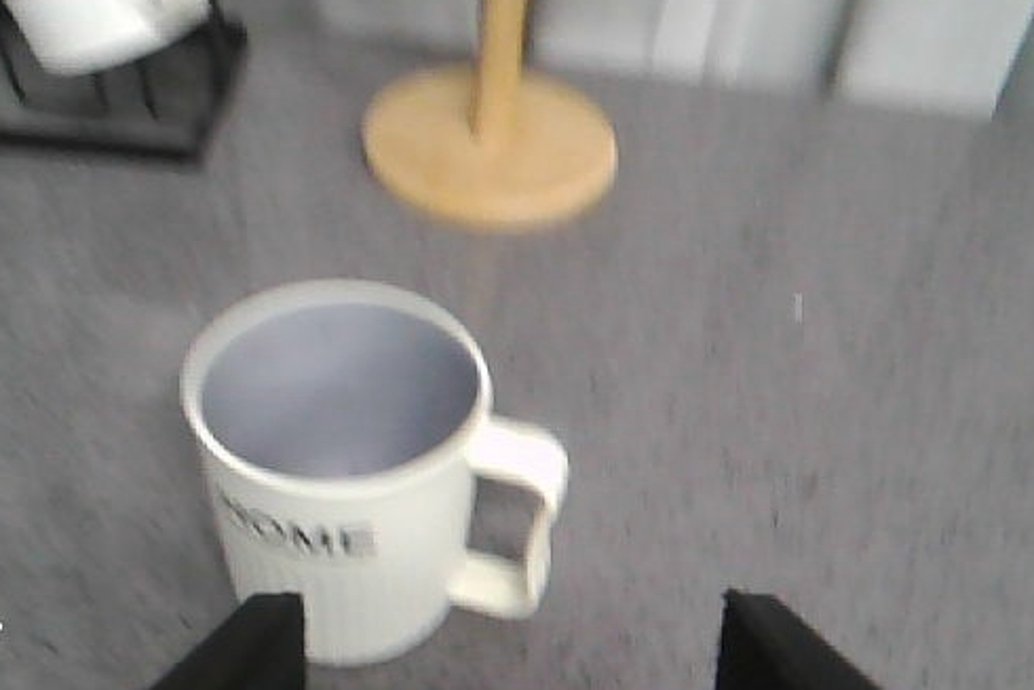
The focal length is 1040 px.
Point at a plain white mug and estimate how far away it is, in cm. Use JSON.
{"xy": [317, 505], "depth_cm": 27.2}
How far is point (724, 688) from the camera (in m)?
0.112
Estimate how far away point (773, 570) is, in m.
0.385
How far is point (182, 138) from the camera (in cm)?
53.4
